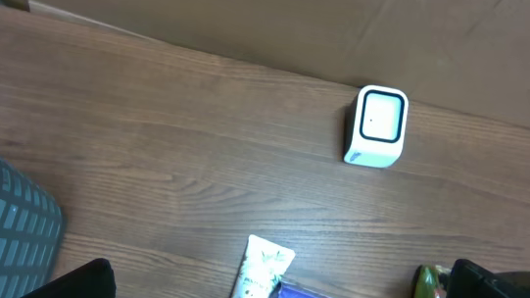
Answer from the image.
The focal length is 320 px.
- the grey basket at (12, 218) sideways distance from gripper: Left by 0.279 meters.
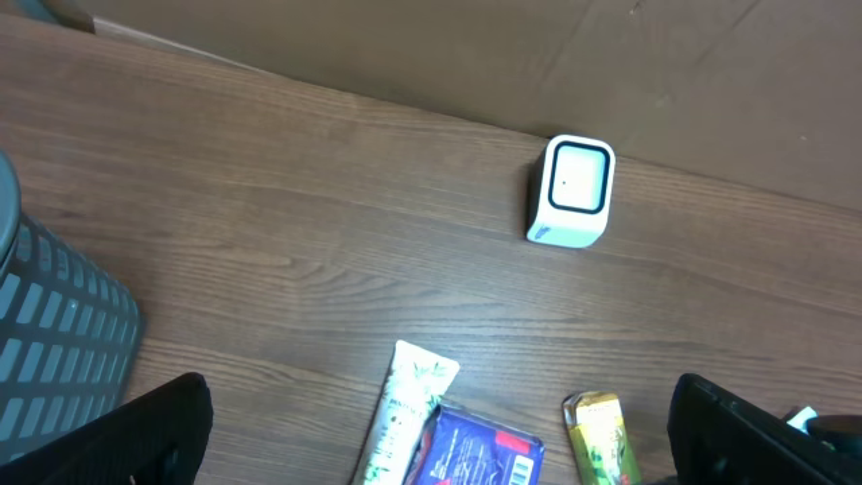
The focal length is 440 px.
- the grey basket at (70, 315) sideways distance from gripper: Left by 0.279 meters.
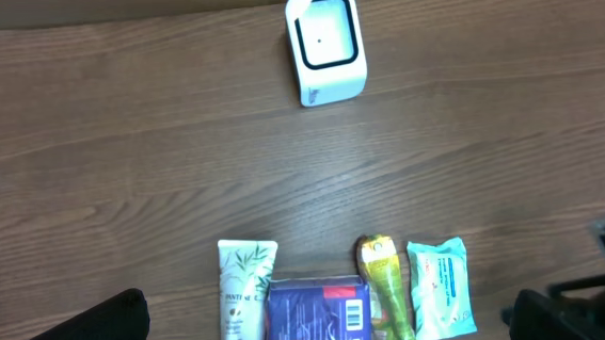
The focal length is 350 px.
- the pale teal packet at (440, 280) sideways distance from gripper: Right by 0.147 meters.
